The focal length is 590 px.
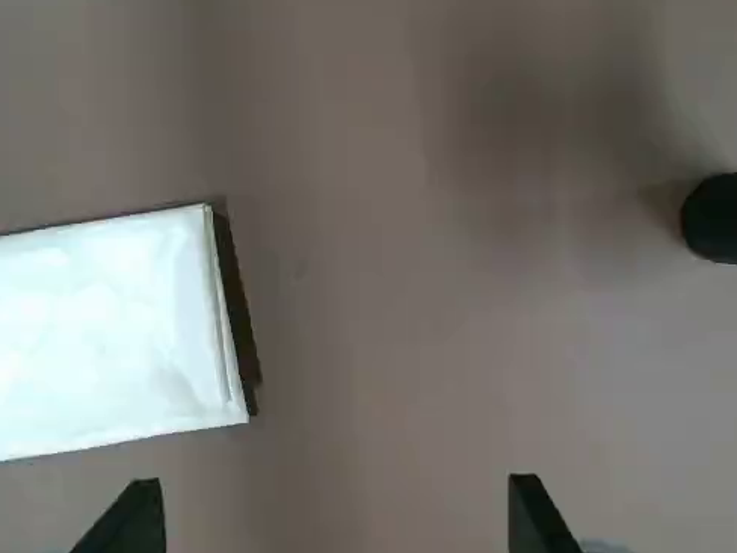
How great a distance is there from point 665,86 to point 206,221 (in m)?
0.503

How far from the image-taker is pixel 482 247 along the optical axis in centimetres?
62.7

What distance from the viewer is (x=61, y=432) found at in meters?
0.648

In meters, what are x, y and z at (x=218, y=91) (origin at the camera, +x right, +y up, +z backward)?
(-0.158, 0.195, -0.616)

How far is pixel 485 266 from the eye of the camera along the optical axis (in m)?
0.629

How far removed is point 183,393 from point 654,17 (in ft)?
2.100

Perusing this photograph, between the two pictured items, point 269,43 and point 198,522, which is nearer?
point 269,43

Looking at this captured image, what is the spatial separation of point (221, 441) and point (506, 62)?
0.515m

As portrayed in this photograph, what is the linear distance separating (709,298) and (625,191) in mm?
150

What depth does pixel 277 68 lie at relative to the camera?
2.011ft

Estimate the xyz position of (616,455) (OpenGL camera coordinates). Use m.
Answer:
(0.277, -0.200, -0.647)

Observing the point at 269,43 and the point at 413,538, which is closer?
the point at 269,43

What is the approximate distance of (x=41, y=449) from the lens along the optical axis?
650 mm

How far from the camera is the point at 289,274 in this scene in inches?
24.99

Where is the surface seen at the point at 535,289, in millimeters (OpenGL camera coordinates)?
(181, -14, -631)

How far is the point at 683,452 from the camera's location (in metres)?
0.646

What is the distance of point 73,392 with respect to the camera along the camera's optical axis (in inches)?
25.36

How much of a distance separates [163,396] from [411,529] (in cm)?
31.3

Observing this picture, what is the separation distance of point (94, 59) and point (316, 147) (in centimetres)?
25.2

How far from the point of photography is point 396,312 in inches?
25.03
